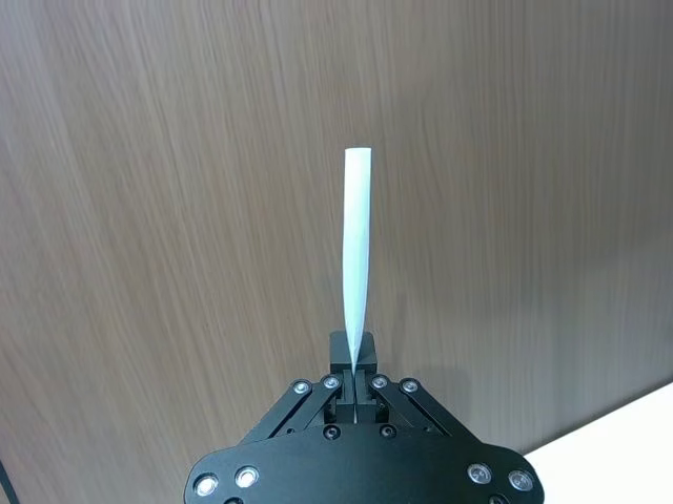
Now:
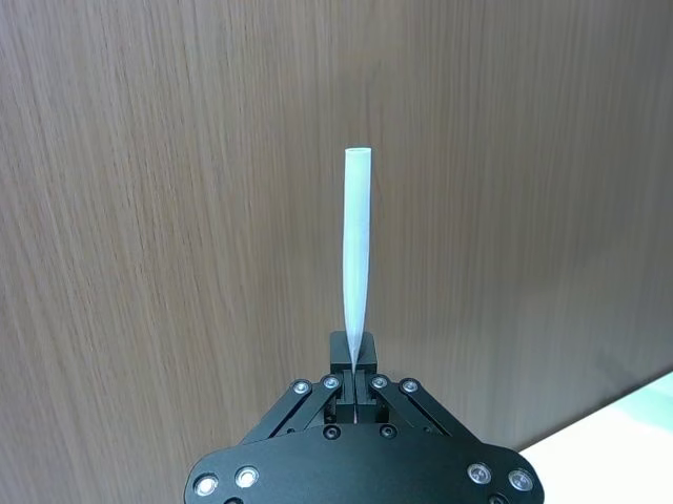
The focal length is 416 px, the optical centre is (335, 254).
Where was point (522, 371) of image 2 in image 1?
[585, 347]
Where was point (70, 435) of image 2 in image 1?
[206, 410]
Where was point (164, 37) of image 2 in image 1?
[259, 88]
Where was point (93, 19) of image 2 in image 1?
[207, 83]
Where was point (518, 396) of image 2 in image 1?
[584, 371]
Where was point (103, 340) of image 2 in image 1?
[226, 334]
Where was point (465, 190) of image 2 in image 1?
[517, 183]
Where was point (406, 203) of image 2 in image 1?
[464, 200]
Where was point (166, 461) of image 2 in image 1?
hidden
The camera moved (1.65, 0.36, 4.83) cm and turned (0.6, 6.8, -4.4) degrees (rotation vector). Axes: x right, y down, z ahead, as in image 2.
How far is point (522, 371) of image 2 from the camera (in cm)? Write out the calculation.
Same point in image 1: (585, 347)
Lens distortion: small
With the camera's turn undone = (585, 347) rotated by (-0.6, -6.8, 4.4) degrees = (515, 362)
Shift in y = 362 - 371 = -9 px, too small to triangulate
Estimated depth ~ 42.4 cm
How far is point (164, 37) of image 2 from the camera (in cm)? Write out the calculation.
Same point in image 1: (259, 88)
Lens distortion: small
With the camera's turn undone = (259, 88) rotated by (-0.6, -6.8, 4.4) degrees = (220, 81)
Shift in x = 220 - 164 = 56 px
Pixels from centre = 220 - 335 = -115 px
Depth = (focal length * move right - pixels from centre * move ahead) / shift = (416 * 1.65 - (-115) * 4.83) / 56 = (686.4 - (-555.45)) / 56 = 1241.85 / 56 = 22.2 cm
